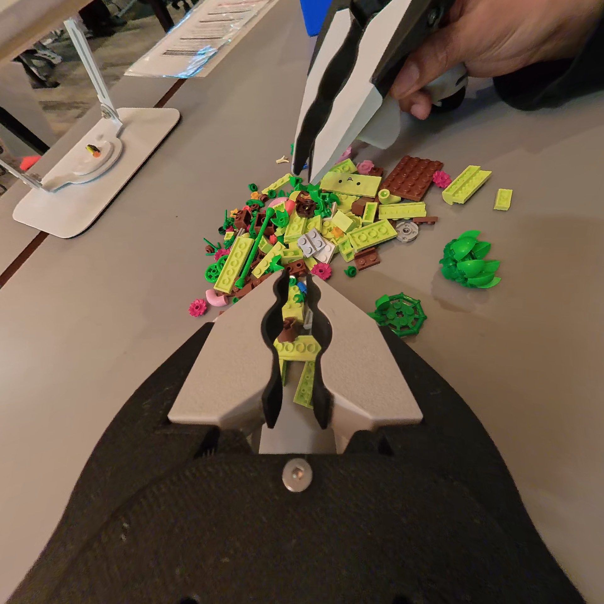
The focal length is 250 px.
depth of the point at column 503, row 213
[A] 10.5cm
[B] 6.3cm
[C] 17.5cm
[D] 29.2cm
[C]
How far does the table seen at column 98, row 359 lie from the point of view of this shot?
[A] 34.8cm
[B] 20.6cm
[C] 12.2cm
[B]
How far is the table seen at column 98, row 359 from the point at column 227, row 450?
[A] 21.1cm
[B] 43.6cm
[C] 10.2cm
[A]
The point at column 181, row 445 is how far from the point at column 503, row 213?
[A] 47.8cm
[B] 22.5cm
[B]
